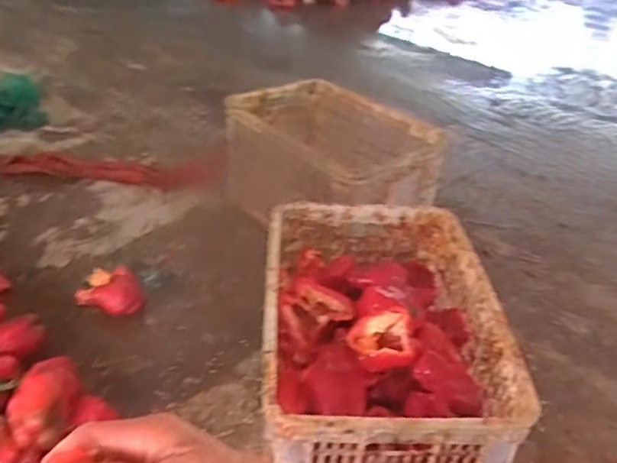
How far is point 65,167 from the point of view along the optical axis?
5.587ft

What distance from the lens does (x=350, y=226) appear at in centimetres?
114.6

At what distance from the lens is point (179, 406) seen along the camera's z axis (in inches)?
42.10

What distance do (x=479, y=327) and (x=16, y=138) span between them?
163.6 cm

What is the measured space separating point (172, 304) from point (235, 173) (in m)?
0.468

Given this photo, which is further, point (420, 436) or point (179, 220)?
point (179, 220)

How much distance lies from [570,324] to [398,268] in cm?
53.5

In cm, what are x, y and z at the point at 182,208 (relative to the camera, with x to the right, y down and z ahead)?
(-37.4, -6.9, 163.7)

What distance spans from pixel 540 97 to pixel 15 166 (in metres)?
2.260

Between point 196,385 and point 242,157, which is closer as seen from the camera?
point 196,385

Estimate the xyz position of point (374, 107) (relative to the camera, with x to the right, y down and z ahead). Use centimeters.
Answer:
(17.7, -33.2, 147.9)

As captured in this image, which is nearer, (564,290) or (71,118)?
(564,290)

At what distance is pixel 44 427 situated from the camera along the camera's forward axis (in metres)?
0.872

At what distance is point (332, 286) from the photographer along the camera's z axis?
100.9 cm

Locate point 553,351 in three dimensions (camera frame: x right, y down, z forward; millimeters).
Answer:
(555, 271, 1252)

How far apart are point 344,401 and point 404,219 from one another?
440 millimetres

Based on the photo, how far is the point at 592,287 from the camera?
4.733 feet

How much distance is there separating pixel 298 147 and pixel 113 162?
70.4cm

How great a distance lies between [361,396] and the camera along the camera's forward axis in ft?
2.731

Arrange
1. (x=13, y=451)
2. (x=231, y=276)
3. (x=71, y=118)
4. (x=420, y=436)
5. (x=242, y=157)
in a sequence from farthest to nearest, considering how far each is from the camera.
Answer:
(x=71, y=118) > (x=242, y=157) > (x=231, y=276) > (x=13, y=451) > (x=420, y=436)

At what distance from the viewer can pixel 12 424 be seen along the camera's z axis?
860mm

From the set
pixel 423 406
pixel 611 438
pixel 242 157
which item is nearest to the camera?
pixel 423 406

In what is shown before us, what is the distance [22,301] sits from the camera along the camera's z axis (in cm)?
121.6
